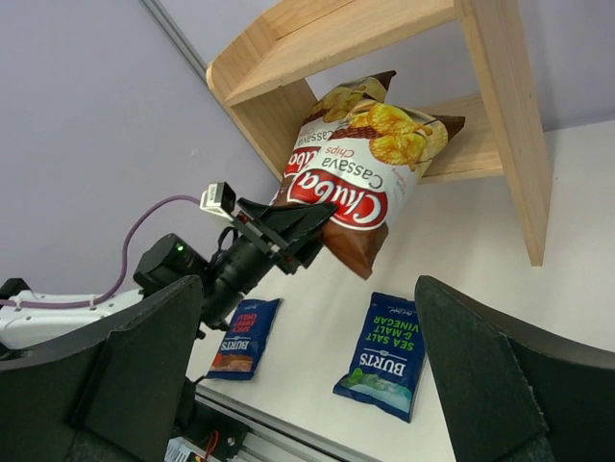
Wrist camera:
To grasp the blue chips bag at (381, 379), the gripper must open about 0.111 meters.
